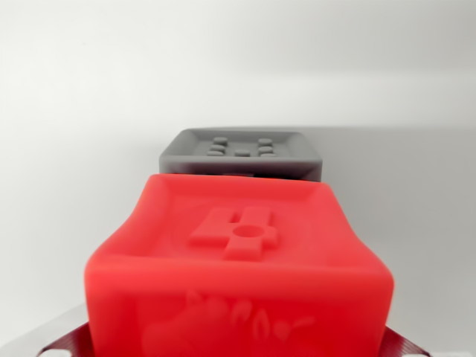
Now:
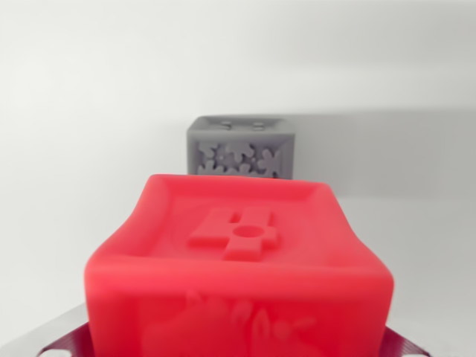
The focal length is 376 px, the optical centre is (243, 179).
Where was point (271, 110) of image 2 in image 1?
[283, 120]
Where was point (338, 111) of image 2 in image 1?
[375, 122]
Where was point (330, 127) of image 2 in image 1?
[363, 143]
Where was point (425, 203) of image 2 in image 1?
out of view
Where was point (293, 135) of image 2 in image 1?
[319, 160]
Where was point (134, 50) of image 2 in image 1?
[91, 39]
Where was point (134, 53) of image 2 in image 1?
[91, 43]
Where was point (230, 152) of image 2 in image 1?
hidden
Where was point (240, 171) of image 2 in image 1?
hidden
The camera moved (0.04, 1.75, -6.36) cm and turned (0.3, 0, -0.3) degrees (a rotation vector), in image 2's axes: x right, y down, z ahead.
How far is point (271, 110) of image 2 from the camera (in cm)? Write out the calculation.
In image 1: (283, 120)
Lens distortion: small
Corrected for the turn = (283, 120) rotated by (-0.3, 0, 0.3) degrees = (283, 122)
Parallax in x = 283 - 271 = 12 px
Pixels from centre = 283 - 243 = 40 px
Depth = (focal length · move right - pixels from centre · move ahead) / parallax = (376 · 0.04 - 40 · (-6.36)) / 12 = (15.04 - (-254.4)) / 12 = 269.44 / 12 = 22.5 cm
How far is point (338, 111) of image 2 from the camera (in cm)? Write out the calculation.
In image 1: (375, 122)
Lens distortion: small
Corrected for the turn = (375, 122) rotated by (-0.3, 0, 0.3) degrees = (375, 125)
Parallax in x = 375 - 338 = 37 px
Pixels from centre = 375 - 243 = 132 px
Depth = (focal length · move right - pixels from centre · move ahead) / parallax = (376 · 0.04 - 132 · (-6.36)) / 37 = (15.04 - (-839.52)) / 37 = 854.56 / 37 = 23.1 cm
